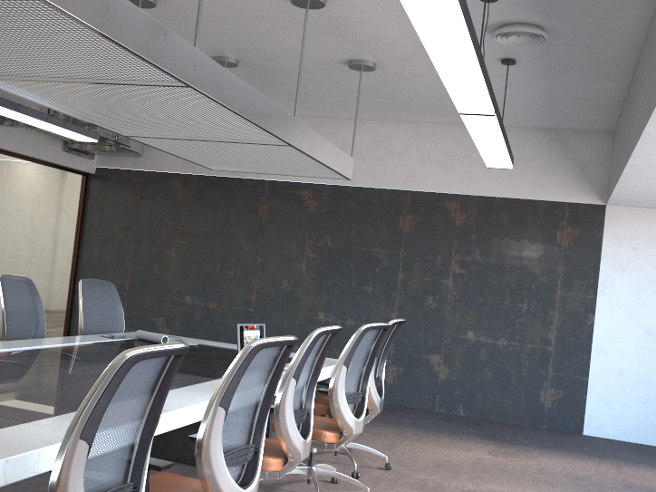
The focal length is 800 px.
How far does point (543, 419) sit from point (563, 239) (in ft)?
6.64

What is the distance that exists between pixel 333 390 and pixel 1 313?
252cm

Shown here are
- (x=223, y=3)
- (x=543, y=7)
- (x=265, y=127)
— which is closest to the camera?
(x=265, y=127)

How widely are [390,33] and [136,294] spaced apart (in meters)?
5.64

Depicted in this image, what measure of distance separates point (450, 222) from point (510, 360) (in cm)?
171

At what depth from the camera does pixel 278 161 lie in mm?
6658

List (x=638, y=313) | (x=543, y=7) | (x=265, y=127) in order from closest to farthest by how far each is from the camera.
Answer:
(x=265, y=127) → (x=543, y=7) → (x=638, y=313)

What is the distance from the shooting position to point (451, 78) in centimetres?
398

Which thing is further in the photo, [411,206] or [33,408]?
[411,206]

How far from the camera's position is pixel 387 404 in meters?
9.43

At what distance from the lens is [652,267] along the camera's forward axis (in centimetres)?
881

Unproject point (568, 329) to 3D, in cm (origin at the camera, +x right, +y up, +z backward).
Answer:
(267, -93, -901)

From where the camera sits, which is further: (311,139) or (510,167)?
(510,167)

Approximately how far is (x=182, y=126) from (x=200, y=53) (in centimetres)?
136

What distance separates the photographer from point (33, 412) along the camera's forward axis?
3156 mm

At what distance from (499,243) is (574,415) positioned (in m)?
2.07

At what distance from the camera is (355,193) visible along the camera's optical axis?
32.1 ft

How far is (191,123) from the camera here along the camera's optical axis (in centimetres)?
527

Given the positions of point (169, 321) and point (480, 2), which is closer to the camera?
point (480, 2)

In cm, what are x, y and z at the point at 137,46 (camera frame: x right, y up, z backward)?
(-84, 87, -350)

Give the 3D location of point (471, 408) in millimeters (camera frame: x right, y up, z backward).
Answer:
(1640, -1854, -9229)

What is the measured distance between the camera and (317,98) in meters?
8.86

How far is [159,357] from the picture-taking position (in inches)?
92.1
